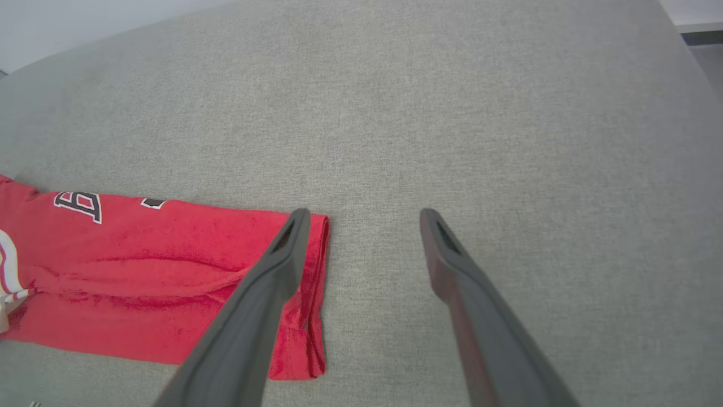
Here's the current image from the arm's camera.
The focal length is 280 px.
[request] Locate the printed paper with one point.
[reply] The camera can't see the printed paper from here.
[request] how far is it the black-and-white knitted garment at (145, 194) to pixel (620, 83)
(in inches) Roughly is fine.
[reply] The camera can't see the black-and-white knitted garment from here.
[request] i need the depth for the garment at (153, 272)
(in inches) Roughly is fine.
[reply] 9 inches.
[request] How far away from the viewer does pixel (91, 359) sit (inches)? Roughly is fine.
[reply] 9 inches.
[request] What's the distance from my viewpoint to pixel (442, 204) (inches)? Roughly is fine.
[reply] 8 inches.
